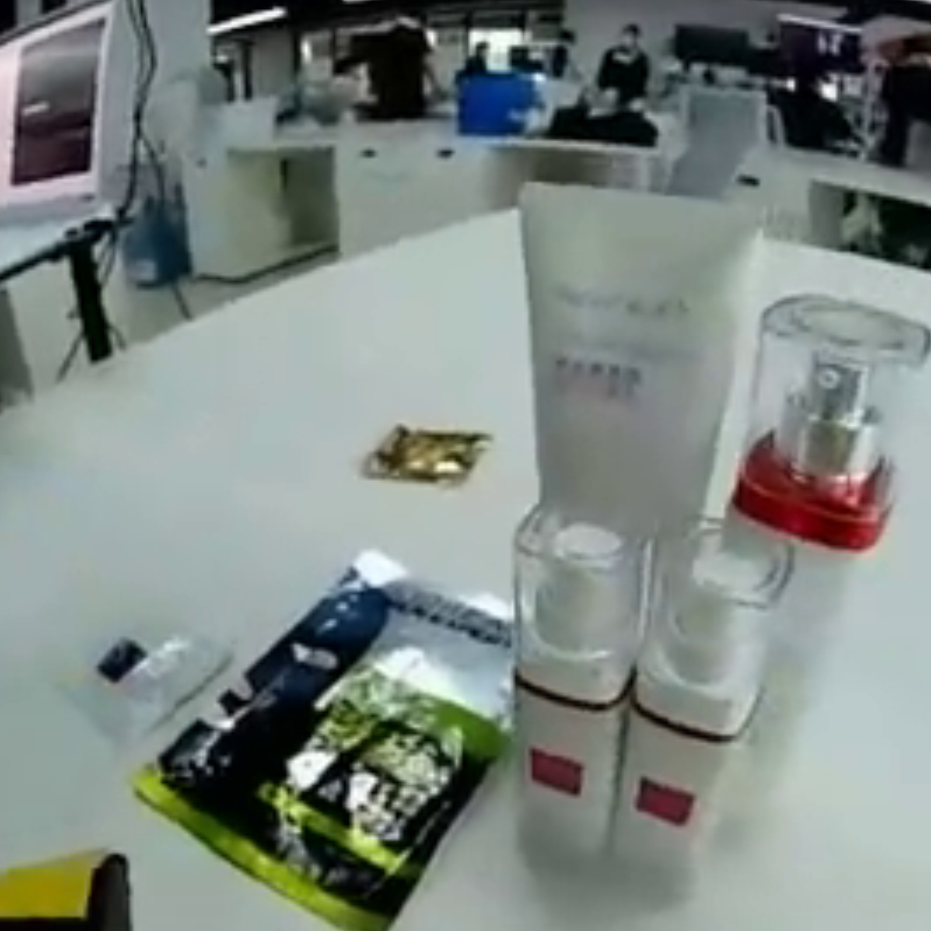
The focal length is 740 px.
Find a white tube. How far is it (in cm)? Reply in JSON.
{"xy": [642, 278], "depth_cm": 16.9}
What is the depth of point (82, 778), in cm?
23.4
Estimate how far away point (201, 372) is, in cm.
57.0
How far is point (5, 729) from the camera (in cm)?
24.8
